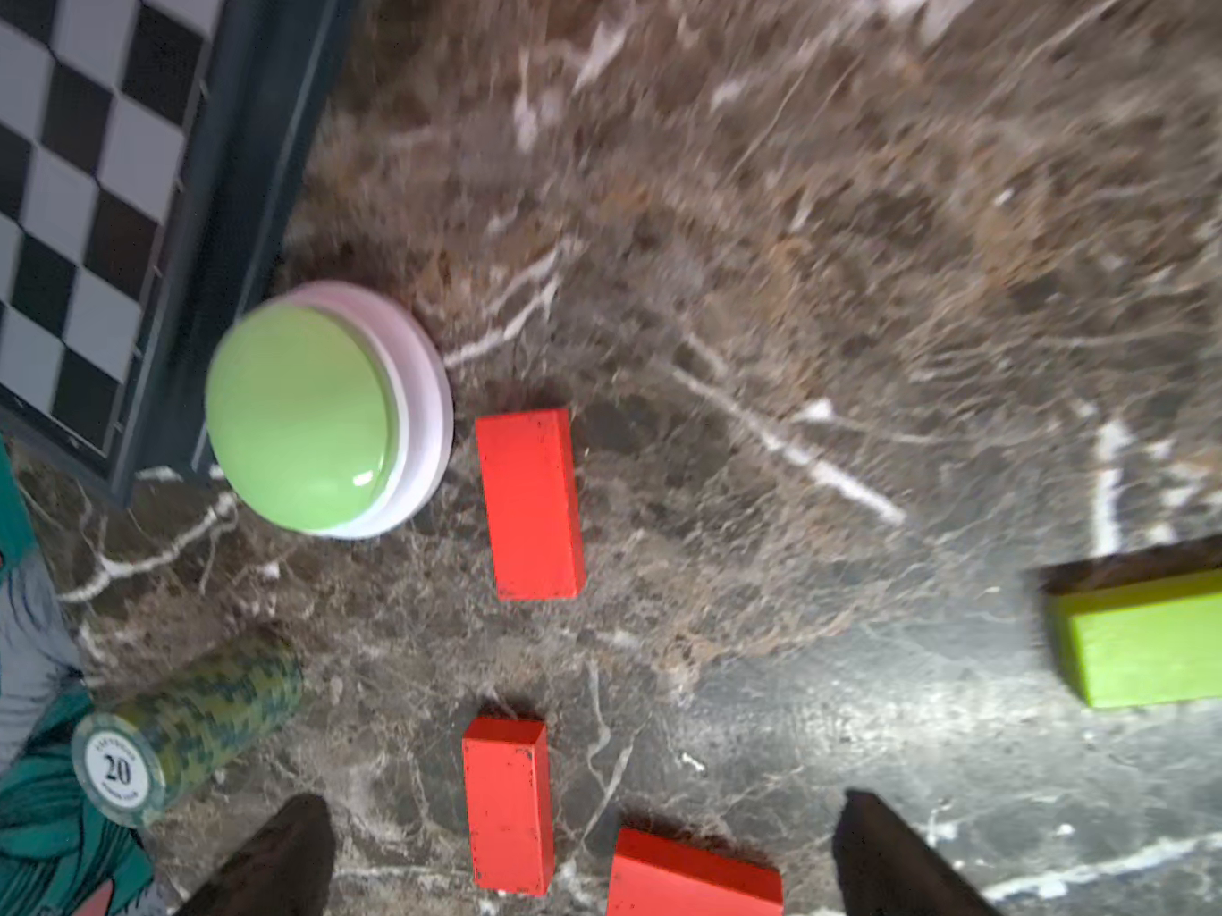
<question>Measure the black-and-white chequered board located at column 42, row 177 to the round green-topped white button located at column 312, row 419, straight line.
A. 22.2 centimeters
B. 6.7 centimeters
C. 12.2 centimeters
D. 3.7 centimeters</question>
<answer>C.</answer>
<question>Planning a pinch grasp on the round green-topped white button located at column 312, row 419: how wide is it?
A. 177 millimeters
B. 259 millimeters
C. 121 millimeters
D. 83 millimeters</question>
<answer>D.</answer>
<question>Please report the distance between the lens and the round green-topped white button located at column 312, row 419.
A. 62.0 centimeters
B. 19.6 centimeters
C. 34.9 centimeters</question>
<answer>B.</answer>
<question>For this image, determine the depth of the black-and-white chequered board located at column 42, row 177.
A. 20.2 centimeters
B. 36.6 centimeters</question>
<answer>A.</answer>
